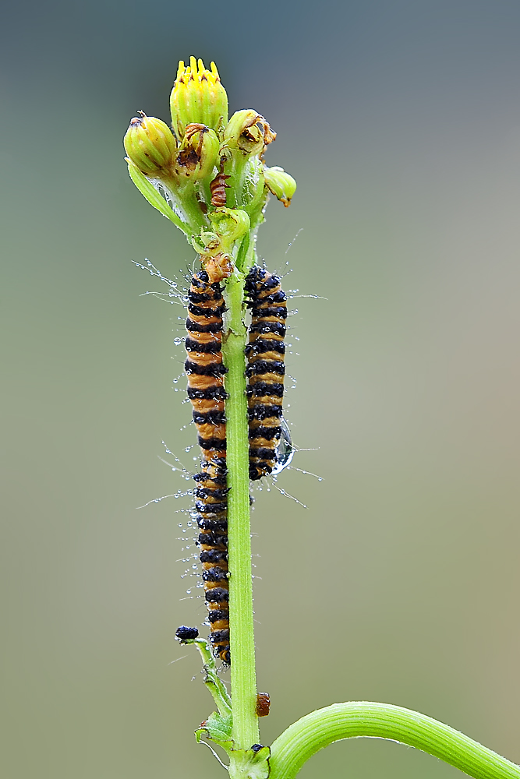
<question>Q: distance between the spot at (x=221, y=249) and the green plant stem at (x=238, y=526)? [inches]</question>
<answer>1 inch</answer>
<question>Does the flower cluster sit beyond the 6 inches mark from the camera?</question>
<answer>nope</answer>
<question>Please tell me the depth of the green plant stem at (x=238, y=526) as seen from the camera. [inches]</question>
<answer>4 inches</answer>
